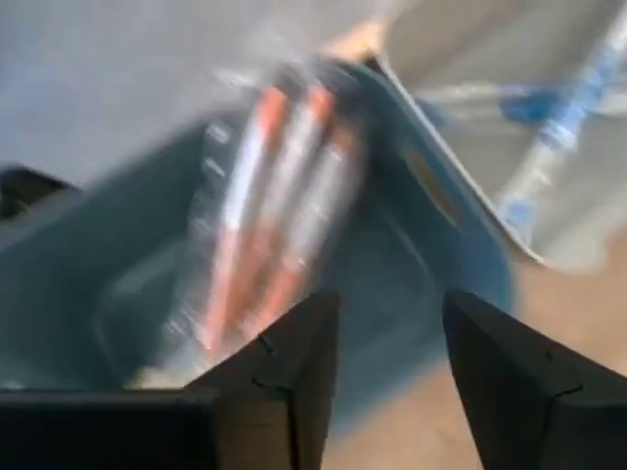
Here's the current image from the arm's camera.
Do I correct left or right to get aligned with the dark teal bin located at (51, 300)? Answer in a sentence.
The answer is left.
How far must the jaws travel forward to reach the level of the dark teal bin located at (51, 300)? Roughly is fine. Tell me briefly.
Approximately 7 cm.
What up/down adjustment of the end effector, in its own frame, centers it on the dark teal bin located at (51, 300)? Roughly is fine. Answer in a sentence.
Shift 4 cm down.
